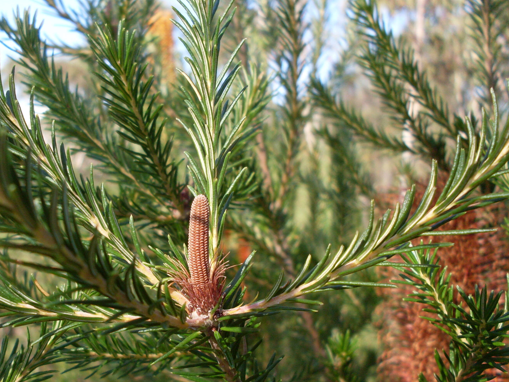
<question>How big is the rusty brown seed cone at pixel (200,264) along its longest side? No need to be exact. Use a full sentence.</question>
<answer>Based on the photo, the length of the rusty brown seed cone at pixel (200,264) is estimated at 4 centimeters.</answer>
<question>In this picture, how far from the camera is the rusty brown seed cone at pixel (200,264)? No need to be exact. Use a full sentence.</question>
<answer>The rusty brown seed cone at pixel (200,264) has a depth from the camera of 18 centimeters.</answer>
